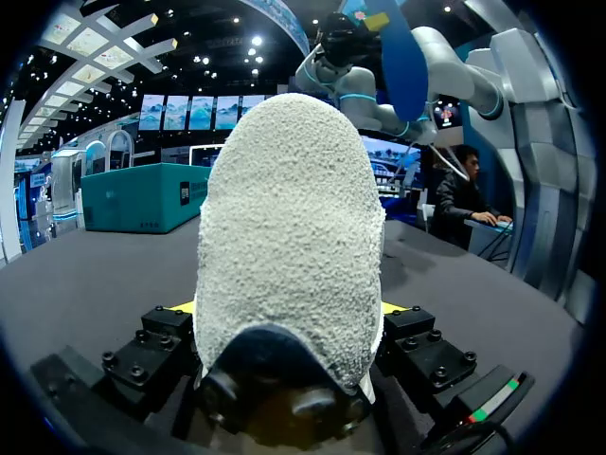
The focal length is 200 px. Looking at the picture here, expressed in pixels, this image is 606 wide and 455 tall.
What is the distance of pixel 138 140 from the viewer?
12.839 feet

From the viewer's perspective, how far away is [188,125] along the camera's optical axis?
4.347 m

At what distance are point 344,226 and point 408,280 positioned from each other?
0.209 m

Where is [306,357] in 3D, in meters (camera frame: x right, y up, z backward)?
(0.003, -0.037, -0.047)

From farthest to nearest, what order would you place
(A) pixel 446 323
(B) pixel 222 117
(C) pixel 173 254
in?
(B) pixel 222 117 > (C) pixel 173 254 > (A) pixel 446 323

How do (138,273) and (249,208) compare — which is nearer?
(249,208)

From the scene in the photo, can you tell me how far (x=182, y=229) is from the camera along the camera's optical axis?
1.243 ft

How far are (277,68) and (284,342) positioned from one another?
5.872 m

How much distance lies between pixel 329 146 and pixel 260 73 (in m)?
5.800

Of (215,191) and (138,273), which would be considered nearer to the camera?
(215,191)

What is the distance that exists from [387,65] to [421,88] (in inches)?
2.70

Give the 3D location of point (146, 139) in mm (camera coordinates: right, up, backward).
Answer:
(-4170, 2413, -3996)

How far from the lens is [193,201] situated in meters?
0.480

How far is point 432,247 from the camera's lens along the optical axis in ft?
1.072

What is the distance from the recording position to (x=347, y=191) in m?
0.060

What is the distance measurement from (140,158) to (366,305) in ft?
20.689

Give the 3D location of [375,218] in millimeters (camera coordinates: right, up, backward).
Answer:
(26, 3, -63)

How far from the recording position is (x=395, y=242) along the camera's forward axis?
36.1 cm

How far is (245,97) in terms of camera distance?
462.3 centimetres

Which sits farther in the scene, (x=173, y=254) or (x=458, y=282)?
(x=173, y=254)

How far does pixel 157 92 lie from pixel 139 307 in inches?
250.08

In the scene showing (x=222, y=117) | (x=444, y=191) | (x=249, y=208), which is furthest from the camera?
(x=222, y=117)

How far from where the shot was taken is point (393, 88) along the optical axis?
0.746 feet
